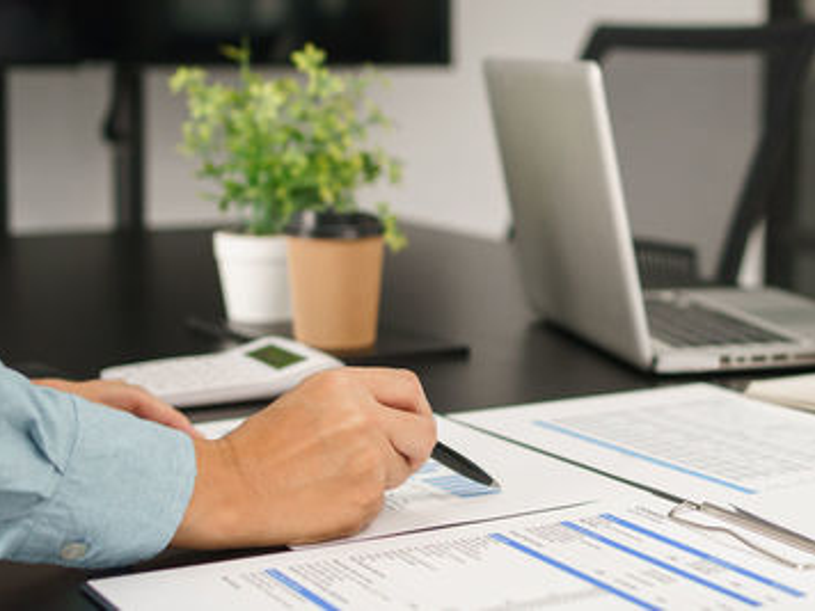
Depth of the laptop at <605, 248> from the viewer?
Around 1.49 metres.
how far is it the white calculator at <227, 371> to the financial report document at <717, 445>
Around 0.30 metres.
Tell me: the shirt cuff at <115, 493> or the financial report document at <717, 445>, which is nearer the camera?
The shirt cuff.
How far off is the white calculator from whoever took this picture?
Around 1.38 metres.
